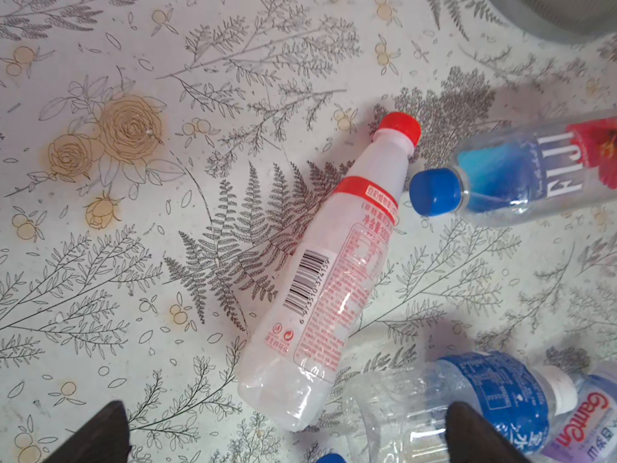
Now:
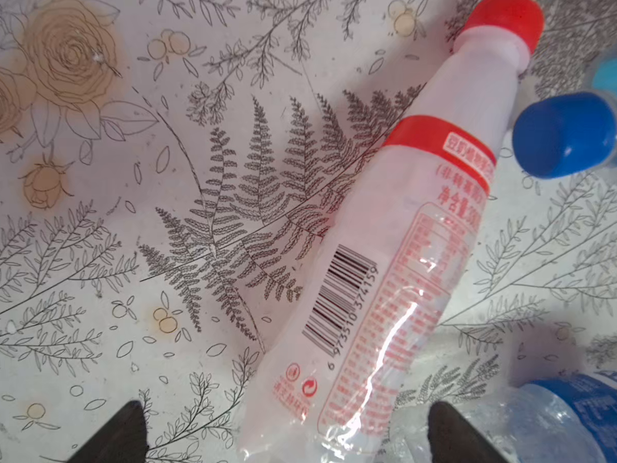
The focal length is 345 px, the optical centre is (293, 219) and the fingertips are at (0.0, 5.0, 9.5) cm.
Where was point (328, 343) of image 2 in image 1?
[299, 308]
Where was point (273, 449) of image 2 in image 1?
[263, 384]
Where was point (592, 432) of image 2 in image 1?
[468, 378]
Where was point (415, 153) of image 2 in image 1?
[350, 196]
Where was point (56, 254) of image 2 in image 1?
[102, 262]
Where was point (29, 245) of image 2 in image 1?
[83, 255]
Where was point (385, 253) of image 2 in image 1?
[333, 252]
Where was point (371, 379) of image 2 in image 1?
[326, 330]
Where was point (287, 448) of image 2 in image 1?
[273, 380]
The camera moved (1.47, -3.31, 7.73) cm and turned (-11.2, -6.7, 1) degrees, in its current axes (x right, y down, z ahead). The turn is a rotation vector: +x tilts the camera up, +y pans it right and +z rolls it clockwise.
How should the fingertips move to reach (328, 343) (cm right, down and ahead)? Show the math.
In image 1: (299, 308)
Lens distortion: small
Corrected for the turn = (299, 308) rotated by (11.2, 6.7, -1) degrees = (340, 239)
Parallax in y = 239 − 343 = -104 px
Pixels from centre = 239 − 219 = 20 px
Depth = (focal length × move down − pixels from centre × move ahead) / parallax = (345 × (-3.31) − 20 × 7.73) / (-104) = (-1141.95 − 154.6) / (-104) = -1296.55 / (-104) = 12.5 cm
Right of the camera ≈ 1.3 cm
Down from the camera ≈ 4.2 cm
Offset = (right, down, depth) − fingertips = (1.3, 4.2, 12.5) − (0.0, 5.0, 9.5) = (1.3, -0.8, 3.0) cm
Between the fingers? no
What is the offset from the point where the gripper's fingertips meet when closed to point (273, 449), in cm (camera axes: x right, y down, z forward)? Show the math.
In image 1: (263, 384)
Lens distortion: small
Corrected for the turn = (263, 384) rotated by (11.2, 6.7, -1) degrees = (306, 307)
Parallax in y = 307 − 449 = -142 px
Pixels from centre = 307 − 219 = 88 px
Depth = (focal length × move down − pixels from centre × move ahead) / parallax = (345 × (-3.31) − 88 × 7.73) / (-142) = (-1141.95 − 680.24) / (-142) = -1822.19 / (-142) = 12.8 cm
Right of the camera ≈ -0.7 cm
Down from the camera ≈ 8.0 cm
Offset = (right, down, depth) − fingertips = (-0.7, 8.0, 12.8) − (0.0, 5.0, 9.5) = (-0.7, 3.0, 3.3) cm
Between the fingers? no
